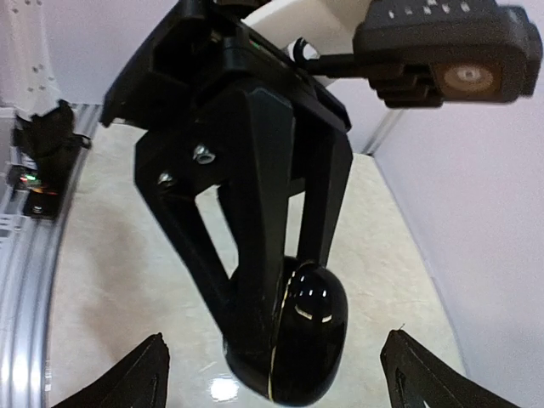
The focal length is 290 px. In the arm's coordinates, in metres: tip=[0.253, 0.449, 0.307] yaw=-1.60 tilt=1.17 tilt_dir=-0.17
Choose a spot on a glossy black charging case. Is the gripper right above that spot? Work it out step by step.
Glossy black charging case: at (308, 341)
Spot straight below the gripper: (276, 352)
Error right in the picture ~ 0.002 m
Error up in the picture ~ -0.002 m
Picture right, in the arm's axes = (cos(yaw), sin(yaw)) = (cos(-1.60), sin(-1.60)) = (-0.029, -1.000)
Picture up, in the arm's axes = (-sin(yaw), cos(yaw)) = (1.000, -0.029)
Move = error right * picture right + error up * picture up = 0.002 * (-0.029, -1.000) + (-0.002) * (1.000, -0.029) = (-0.002, -0.002) m
Goal = tip + move = (0.253, 0.449) + (-0.002, -0.002) = (0.251, 0.447) m
Distance to move = sqrt((-0.002)**2 + (-0.002)**2) = 0.003 m
Lined up (within 0.02 m)? 0.003 < 0.02, so yes
